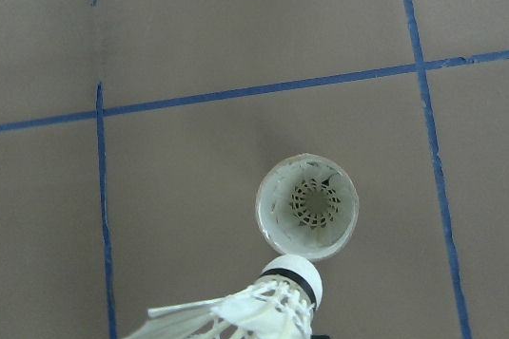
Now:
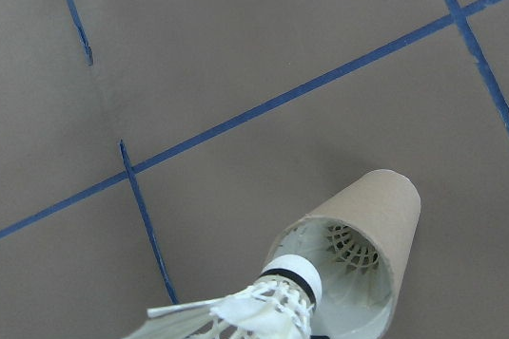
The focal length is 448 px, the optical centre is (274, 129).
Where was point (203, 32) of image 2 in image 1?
[210, 13]
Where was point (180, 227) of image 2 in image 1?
[133, 175]
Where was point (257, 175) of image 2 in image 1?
[221, 146]
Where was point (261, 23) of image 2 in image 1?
[264, 22]
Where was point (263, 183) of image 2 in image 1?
[224, 155]
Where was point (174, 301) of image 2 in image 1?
[104, 241]
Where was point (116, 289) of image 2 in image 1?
[47, 218]
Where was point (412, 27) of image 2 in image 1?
[384, 64]
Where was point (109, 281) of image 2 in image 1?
[42, 209]
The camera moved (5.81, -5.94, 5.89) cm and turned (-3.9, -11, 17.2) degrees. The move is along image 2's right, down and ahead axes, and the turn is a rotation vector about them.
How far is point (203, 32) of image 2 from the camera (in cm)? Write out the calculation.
Same point in image 1: (210, 13)
Lens distortion: small
Without the rotation = (210, 13) rotated by (3.9, 11, -17.2) degrees = (259, -6)
Disparity in x = 259 − 203 = 56 px
Pixels from centre = 259 − 274 = -15 px
Depth = (focal length × move right − pixels from centre × move ahead) ÷ disparity = (448 × 5.81 − (-15) × 5.89) ÷ 56 = (2602.88 − (-88.35)) ÷ 56 = 2691.23 ÷ 56 = 48.1 cm
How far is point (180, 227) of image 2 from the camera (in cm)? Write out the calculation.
Same point in image 1: (133, 175)
Lens distortion: small
Without the rotation = (133, 175) rotated by (3.9, 11, -17.2) degrees = (237, 169)
Disparity in y = 169 − 227 = -58 px
Pixels from centre = 169 − 129 = 40 px
Depth = (focal length × move down − pixels from centre × move ahead) ÷ disparity = (448 × (-5.94) − 40 × 5.89) ÷ (-58) = (-2661.12 − 235.6) ÷ (-58) = -2896.72 ÷ (-58) = 49.9 cm
